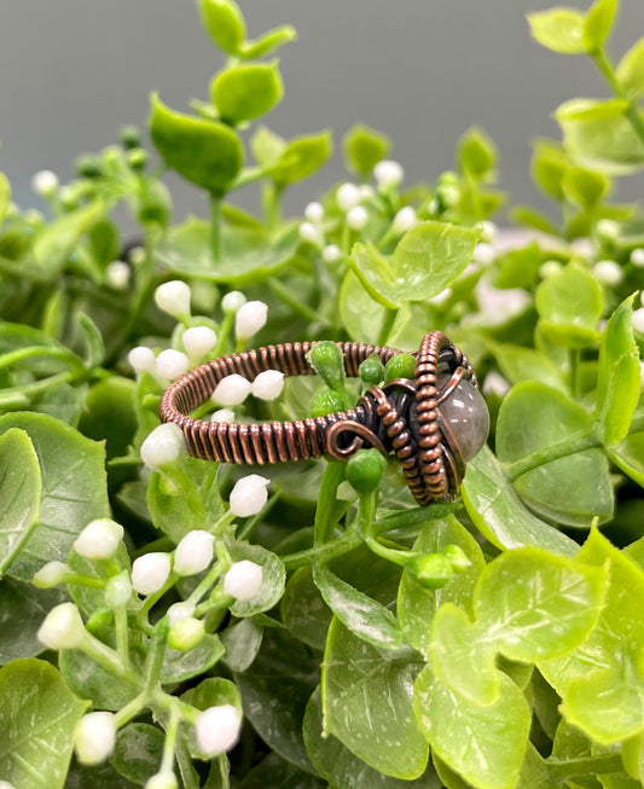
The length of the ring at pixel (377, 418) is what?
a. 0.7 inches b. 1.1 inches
b

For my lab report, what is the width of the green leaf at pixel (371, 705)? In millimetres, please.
9 millimetres.

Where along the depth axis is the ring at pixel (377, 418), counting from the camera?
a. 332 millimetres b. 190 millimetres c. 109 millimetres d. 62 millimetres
c

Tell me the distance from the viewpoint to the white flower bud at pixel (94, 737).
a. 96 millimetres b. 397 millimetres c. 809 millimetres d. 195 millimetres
a

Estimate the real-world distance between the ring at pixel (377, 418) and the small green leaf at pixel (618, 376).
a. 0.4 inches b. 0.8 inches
b

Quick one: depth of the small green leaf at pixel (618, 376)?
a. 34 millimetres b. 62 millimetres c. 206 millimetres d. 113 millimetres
d

